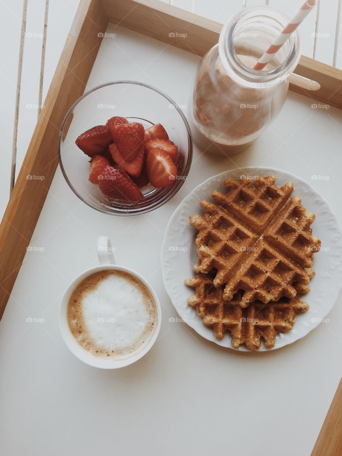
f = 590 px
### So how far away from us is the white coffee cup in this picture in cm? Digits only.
50.4

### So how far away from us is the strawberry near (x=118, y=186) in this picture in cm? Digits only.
51.9

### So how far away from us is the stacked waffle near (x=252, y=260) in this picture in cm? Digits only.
52.9

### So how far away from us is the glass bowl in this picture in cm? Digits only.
56.0

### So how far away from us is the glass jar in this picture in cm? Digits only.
48.3

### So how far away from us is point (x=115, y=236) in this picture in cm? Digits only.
56.2

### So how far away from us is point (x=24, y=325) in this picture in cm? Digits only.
55.4

